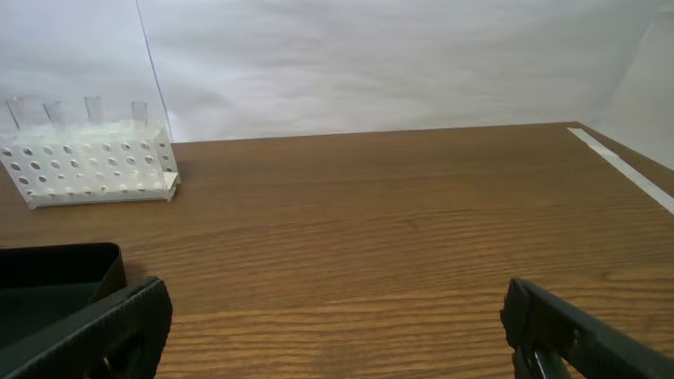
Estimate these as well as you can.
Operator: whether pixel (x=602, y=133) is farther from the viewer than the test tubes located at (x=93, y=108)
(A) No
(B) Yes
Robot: (B)
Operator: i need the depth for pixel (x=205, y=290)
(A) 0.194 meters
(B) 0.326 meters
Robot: (B)
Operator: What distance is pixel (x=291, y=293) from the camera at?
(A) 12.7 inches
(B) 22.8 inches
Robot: (A)
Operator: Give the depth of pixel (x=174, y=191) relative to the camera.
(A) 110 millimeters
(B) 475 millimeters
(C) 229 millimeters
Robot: (B)
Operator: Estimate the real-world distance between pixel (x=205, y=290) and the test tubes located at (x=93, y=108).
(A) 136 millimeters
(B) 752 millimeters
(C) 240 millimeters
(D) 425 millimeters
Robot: (D)
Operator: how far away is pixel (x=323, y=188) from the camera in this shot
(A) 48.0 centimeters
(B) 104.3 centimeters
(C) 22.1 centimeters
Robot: (A)
